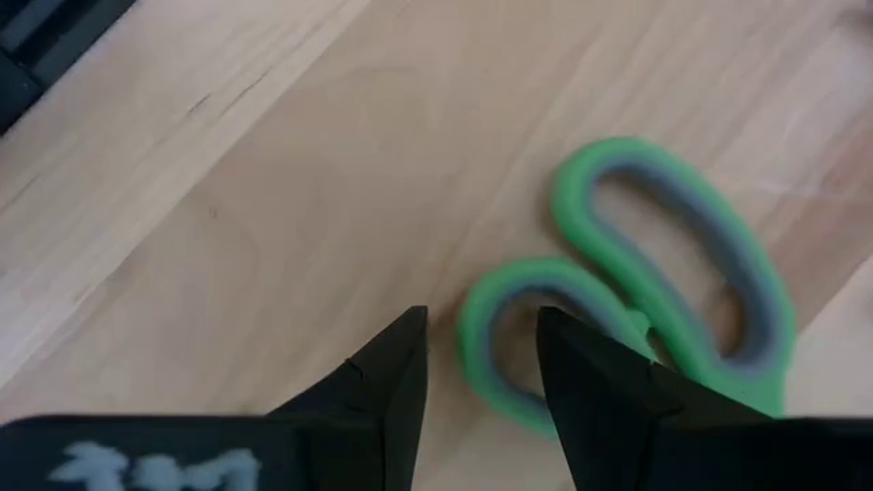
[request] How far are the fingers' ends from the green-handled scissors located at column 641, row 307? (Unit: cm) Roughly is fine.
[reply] 4 centimeters
